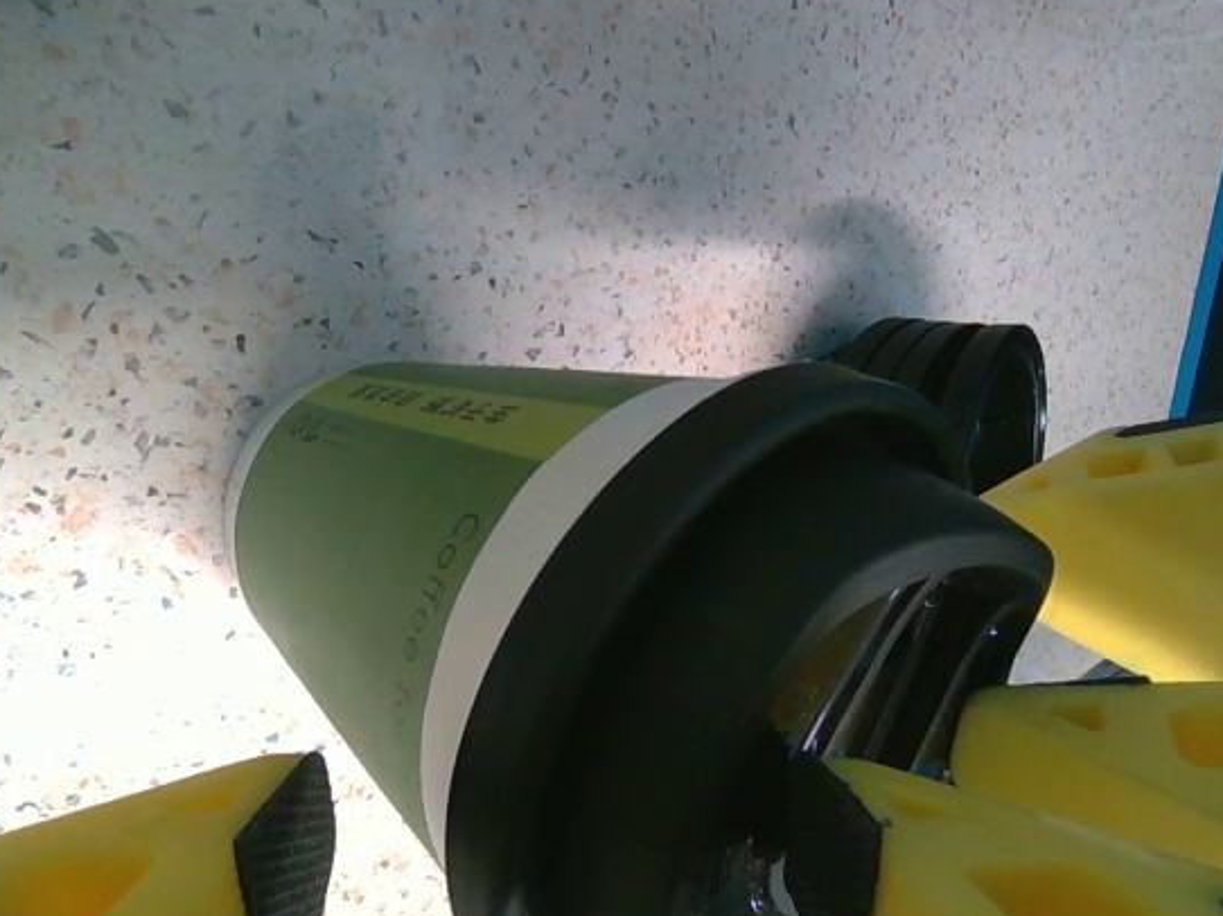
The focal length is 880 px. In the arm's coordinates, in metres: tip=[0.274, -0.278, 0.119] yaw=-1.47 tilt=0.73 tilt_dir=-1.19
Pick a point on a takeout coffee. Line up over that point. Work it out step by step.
Takeout coffee: at (386, 547)
Where the gripper would land: (557, 799)
Error right in the picture ~ -0.001 m
Error up in the picture ~ 0.020 m
Picture right, in the arm's axes = (cos(yaw), sin(yaw)) = (cos(-1.47), sin(-1.47)) = (0.101, -0.995)
Picture up, in the arm's axes = (-sin(yaw), cos(yaw)) = (0.995, 0.101)
Move = error right * picture right + error up * picture up = -0.001 * (0.101, -0.995) + 0.020 * (0.995, 0.101) = (0.020, 0.003) m
New position = tip + move = (0.274, -0.278) + (0.020, 0.003) = (0.294, -0.275) m
Length of the move = sqrt(0.020**2 + 0.003**2) = 0.02022 m
Already lined up (within 0.02 m)? 0.02022 >= 0.02, so no
